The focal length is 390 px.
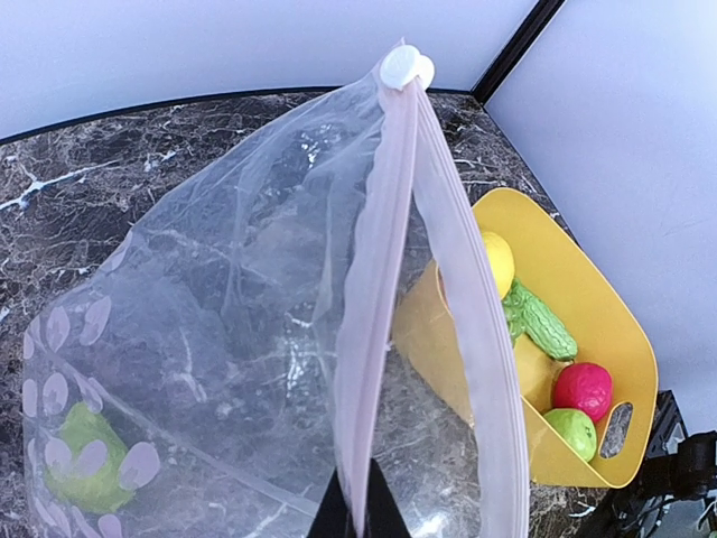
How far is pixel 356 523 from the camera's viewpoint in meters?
0.065

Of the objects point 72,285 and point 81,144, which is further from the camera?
point 81,144

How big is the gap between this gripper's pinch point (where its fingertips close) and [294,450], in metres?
0.188

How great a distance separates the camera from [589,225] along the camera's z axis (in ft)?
2.050

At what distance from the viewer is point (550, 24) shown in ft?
1.846

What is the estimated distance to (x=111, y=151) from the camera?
1.210 feet

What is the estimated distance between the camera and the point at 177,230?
334 millimetres

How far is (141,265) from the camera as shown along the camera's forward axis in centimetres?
32.0

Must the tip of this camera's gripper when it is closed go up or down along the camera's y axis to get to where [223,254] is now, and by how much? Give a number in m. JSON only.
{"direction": "up", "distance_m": 0.067}

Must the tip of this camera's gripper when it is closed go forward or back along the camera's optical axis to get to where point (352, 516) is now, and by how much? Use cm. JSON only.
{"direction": "back", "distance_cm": 2.5}

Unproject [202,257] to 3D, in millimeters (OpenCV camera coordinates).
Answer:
(-126, -11, 314)

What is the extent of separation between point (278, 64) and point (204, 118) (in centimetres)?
14.0

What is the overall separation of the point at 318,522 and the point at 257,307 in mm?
247

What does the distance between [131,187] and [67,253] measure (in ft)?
0.327

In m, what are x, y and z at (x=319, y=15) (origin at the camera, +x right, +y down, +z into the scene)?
(-0.039, -0.342, 0.438)

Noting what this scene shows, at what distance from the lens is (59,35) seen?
28.3 centimetres

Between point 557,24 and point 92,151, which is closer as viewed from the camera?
point 92,151

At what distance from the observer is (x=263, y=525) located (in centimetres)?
24.2

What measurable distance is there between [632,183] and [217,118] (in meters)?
0.665

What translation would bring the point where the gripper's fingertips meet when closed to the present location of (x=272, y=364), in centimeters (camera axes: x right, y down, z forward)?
(-6.1, 1.8, 19.3)

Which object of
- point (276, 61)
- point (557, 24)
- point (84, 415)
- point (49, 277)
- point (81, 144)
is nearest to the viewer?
point (84, 415)

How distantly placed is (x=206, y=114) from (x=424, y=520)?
0.510 metres

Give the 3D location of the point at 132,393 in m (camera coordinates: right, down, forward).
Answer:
(-0.174, 0.100, 0.266)

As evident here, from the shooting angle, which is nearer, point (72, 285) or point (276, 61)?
point (72, 285)

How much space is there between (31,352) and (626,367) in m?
0.637

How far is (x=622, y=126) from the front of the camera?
1.694 ft

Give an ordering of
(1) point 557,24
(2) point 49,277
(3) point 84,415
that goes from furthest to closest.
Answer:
1. (1) point 557,24
2. (2) point 49,277
3. (3) point 84,415
